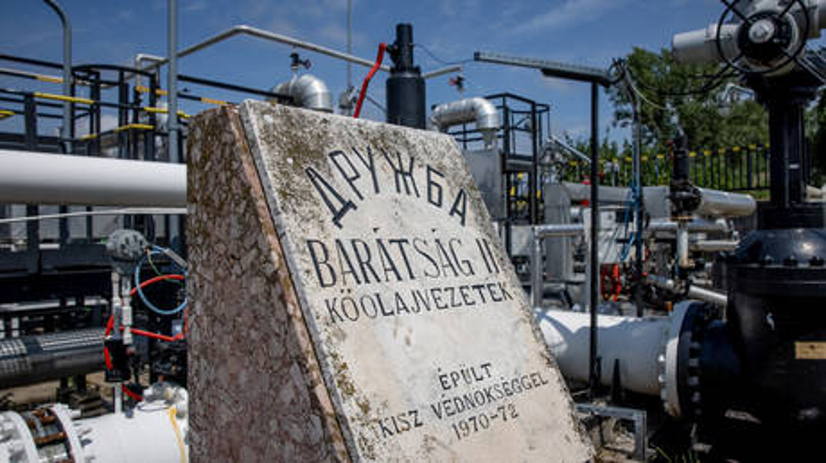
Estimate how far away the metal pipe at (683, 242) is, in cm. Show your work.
Edges: (682, 221), (682, 268)
True span ≈ 38.0 cm
Apparent span = 268 - 221 = 47 px
Focal length ≈ 640 px
Distance = focal length · true span / apparent span = 640 · 38.0 / 47 = 517.4 cm
